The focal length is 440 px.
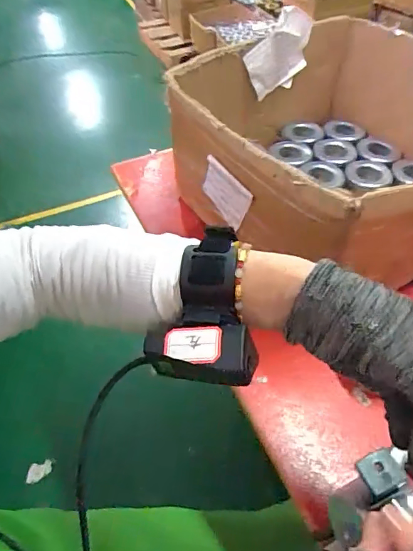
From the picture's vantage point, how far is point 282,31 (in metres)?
0.595

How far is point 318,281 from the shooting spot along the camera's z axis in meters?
0.251

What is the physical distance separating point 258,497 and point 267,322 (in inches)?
13.18

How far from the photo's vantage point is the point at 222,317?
0.954 ft

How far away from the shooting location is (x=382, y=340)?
23.1cm

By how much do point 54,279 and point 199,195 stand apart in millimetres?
292

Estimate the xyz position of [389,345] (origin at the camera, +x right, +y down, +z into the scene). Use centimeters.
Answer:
(9.5, 3.7, 22.9)

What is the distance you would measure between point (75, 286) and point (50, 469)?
0.324 meters

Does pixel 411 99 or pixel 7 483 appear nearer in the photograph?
pixel 7 483

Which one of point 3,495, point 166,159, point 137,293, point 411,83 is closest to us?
point 137,293

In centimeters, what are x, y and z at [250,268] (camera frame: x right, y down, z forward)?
(2.8, -0.5, 27.8)

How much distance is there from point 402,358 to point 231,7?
279.5 cm

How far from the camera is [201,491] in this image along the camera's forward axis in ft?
1.765

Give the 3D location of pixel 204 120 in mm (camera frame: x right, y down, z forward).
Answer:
(-2, -159, 451)

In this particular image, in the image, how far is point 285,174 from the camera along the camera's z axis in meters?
0.388

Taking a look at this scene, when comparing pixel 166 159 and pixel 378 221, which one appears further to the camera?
pixel 166 159

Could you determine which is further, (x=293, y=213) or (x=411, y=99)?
(x=411, y=99)

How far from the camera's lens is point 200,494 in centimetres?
53.7

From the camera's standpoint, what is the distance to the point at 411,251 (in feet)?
1.430

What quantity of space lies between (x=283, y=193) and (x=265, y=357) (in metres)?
0.168

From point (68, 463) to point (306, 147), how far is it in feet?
1.766

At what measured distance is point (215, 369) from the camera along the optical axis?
0.891ft

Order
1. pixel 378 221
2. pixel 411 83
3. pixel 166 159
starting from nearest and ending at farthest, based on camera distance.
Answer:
pixel 378 221, pixel 411 83, pixel 166 159
